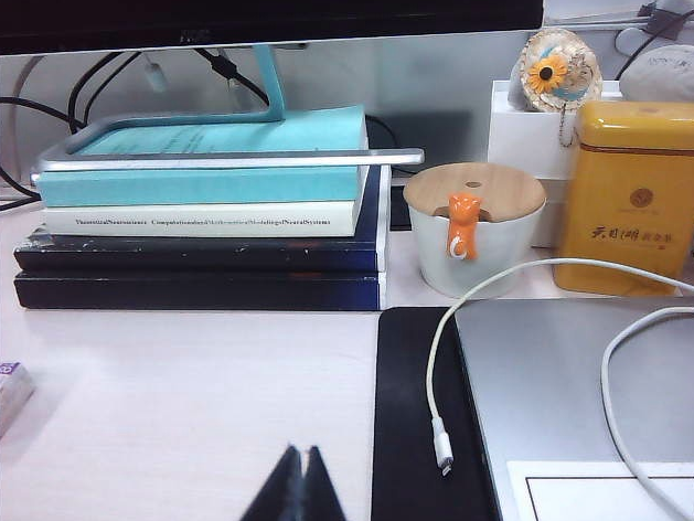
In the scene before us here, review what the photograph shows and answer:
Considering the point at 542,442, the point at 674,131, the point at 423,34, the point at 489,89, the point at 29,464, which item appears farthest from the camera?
the point at 489,89

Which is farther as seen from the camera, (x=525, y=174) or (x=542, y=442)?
(x=525, y=174)

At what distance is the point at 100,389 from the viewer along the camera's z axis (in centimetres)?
32.7

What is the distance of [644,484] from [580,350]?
8.8 centimetres

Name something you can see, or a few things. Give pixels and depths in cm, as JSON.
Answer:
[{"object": "black mat", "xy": [419, 425], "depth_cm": 28.3}, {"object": "laptop", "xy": [579, 403], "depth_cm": 26.5}, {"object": "yellow tin", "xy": [637, 193], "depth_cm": 34.3}, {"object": "white cup", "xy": [473, 229], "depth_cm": 33.5}]

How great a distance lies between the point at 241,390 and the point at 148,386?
0.201 ft

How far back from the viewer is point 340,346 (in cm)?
35.1

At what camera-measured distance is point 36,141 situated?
0.62 metres

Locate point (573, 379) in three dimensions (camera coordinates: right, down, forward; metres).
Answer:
(0.126, 0.066, 0.280)

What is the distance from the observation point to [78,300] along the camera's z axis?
1.308 feet

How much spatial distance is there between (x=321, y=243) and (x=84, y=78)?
0.36 m

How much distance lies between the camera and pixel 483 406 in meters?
0.27

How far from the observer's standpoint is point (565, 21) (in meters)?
0.57

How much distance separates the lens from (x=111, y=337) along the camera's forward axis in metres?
0.37

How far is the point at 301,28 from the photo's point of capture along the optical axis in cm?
38.9

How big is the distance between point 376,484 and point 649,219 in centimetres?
26.0

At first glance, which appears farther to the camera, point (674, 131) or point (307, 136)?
point (307, 136)

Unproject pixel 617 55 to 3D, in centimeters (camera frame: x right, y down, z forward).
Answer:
(28.9, -21.9, 53.4)
